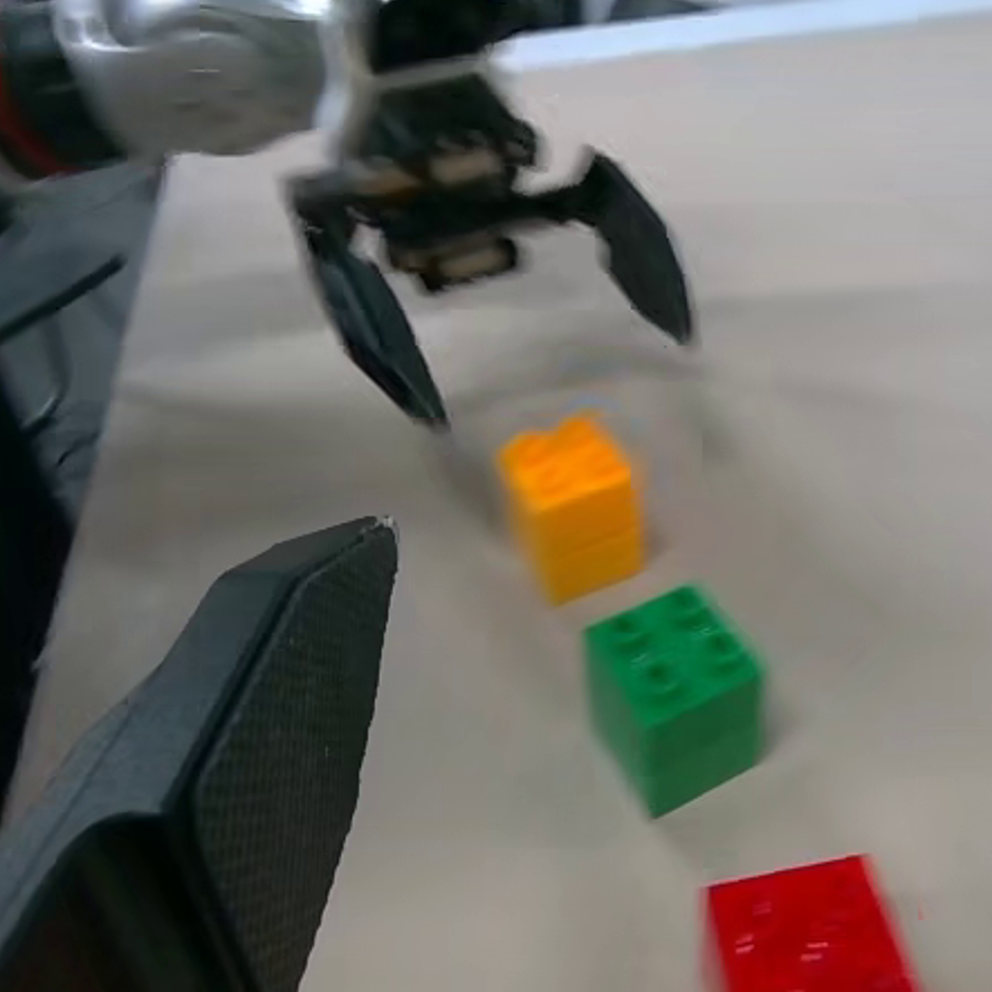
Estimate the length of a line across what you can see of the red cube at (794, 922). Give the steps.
Actual span ≈ 3.1 cm
Opposite edges: (708, 922), (894, 922)
Span in pixels = 894 - 708 = 186 px
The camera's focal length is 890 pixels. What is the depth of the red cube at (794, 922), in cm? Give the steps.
Distance from the camera = focal length · actual span / span in pixels = 890 · 3.1 / 186 = 14.8 cm
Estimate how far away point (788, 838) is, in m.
0.20
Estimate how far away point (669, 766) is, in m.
0.20
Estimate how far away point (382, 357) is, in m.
0.26
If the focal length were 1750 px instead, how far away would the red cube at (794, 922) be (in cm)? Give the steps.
Distance from the camera = focal length · actual span / span in pixels = 1750 · 3.1 / 186 = 29.2 cm
